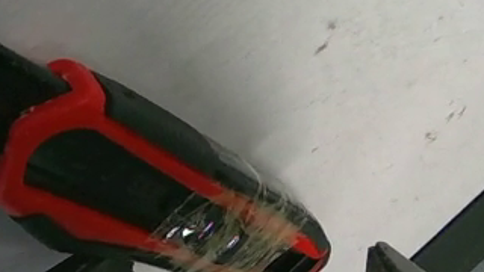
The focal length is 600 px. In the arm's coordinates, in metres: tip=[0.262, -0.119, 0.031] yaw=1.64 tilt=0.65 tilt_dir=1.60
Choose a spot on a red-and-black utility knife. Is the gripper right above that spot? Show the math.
Red-and-black utility knife: pixel (96, 170)
Spot straight below the gripper: (238, 244)
Gap right in the image ≈ -0.027 m
Gap up in the image ≈ 0.048 m
Image right, in the arm's axes = (cos(yaw), sin(yaw)) = (cos(1.64), sin(1.64)) = (-0.069, 0.998)
Image up, in the arm's axes = (-sin(yaw), cos(yaw)) = (-0.998, -0.069)
Move = gap right · image right + gap up · image up = -0.027 · (-0.069, 0.998) + 0.048 · (-0.998, -0.069) = (-0.046, -0.030) m
Target = tip + move = (0.262, -0.119) + (-0.046, -0.030) = (0.216, -0.149) m
Length of the move = √((-0.046)² + (-0.030)²) = 0.055 m
Lined up (within 0.02 m)? 0.055 ≥ 0.02, so no
